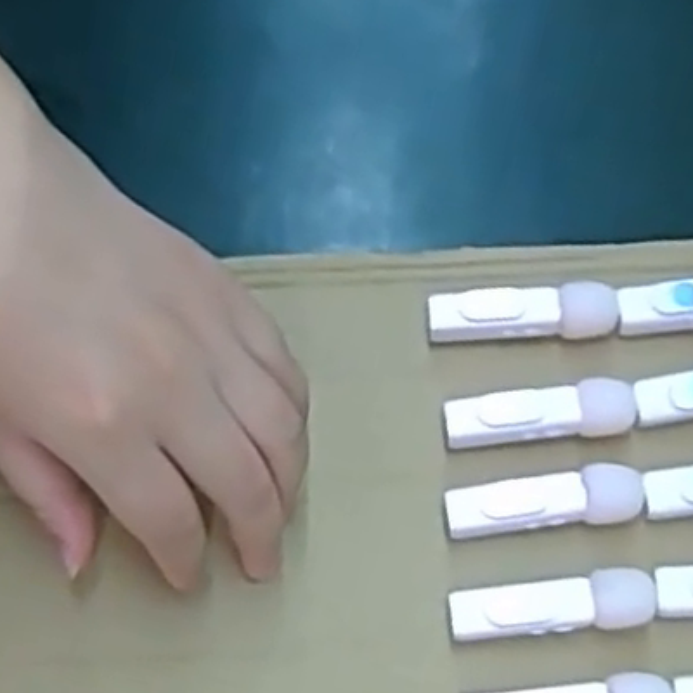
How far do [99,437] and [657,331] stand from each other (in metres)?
0.203

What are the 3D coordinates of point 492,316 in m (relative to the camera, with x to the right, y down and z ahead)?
(0.051, -0.010, 0.389)

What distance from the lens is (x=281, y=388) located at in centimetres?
33.7

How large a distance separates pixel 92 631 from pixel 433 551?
0.389ft

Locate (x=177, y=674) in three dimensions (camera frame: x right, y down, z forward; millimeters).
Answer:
(-56, 108, 351)

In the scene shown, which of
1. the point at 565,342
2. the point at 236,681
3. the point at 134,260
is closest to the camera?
the point at 134,260

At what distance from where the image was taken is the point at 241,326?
0.334 metres

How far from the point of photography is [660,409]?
37.7cm

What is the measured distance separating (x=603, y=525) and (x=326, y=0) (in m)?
0.296

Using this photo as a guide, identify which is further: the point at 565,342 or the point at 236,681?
the point at 565,342

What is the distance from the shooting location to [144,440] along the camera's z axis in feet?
1.004

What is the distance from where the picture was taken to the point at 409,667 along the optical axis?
1.153 ft

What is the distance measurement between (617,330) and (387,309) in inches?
3.25

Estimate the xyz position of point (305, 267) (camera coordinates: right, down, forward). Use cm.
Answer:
(-1.5, -2.9, 41.5)

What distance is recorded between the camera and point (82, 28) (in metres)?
0.538

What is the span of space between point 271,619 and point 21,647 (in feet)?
0.275

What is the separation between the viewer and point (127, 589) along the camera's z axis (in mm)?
364

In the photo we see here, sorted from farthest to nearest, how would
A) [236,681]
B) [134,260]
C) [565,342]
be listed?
[565,342], [236,681], [134,260]

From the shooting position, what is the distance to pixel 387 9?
0.534m

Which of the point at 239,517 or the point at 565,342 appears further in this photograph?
the point at 565,342

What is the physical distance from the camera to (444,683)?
1.142 ft

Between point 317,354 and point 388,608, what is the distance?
0.320 ft
